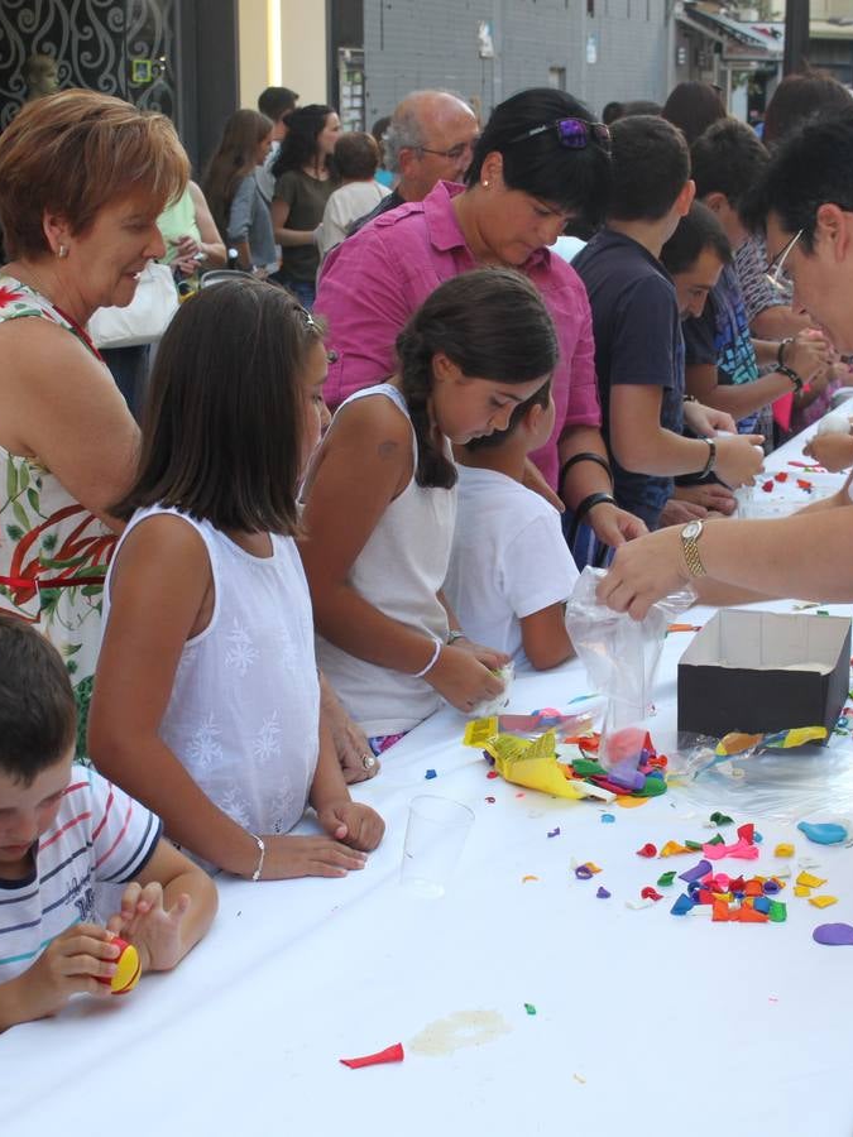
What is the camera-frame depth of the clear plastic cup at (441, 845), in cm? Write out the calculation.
Opposite edges: (446, 797), (426, 897)
Actual span across the view ≈ 13.8 cm
Span in pixels = √((446 − 426)² + (897 − 797)²) = 102 px
Focal length ≈ 1680 px
Depth = focal length × actual span / span in pixels = 1680 × 13.8 / 102 = 227.3 cm
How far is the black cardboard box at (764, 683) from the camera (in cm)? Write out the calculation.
Opposite edges: (677, 674), (850, 674)
Actual span across the view ≈ 28.8 cm
Span in pixels = 850 − 677 = 173 px
Depth = focal length × actual span / span in pixels = 1680 × 28.8 / 173 = 279.7 cm
